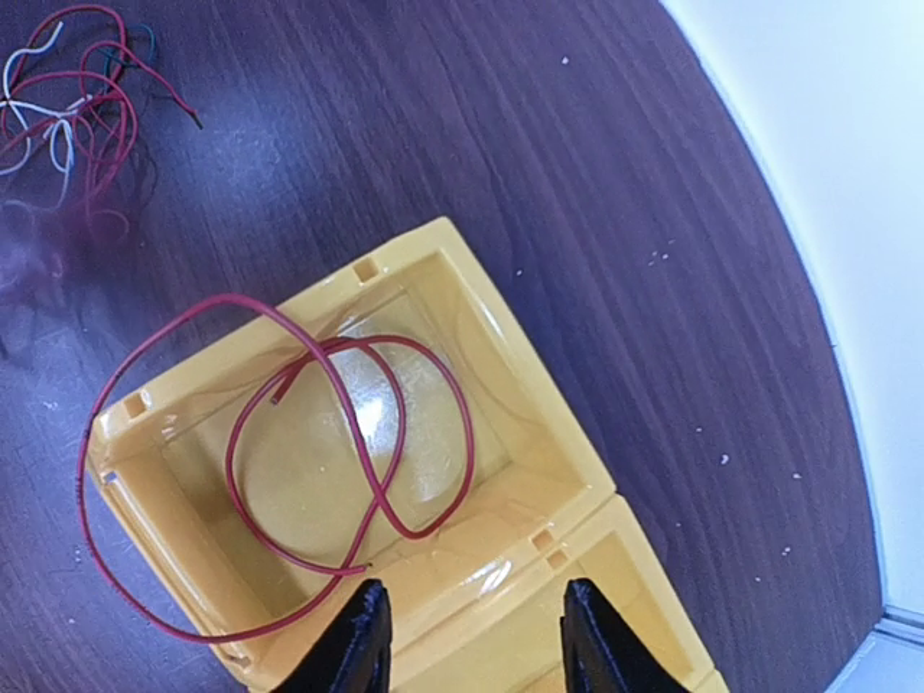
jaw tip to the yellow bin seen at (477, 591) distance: 6.8 centimetres
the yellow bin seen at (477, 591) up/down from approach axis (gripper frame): 5.2 centimetres down
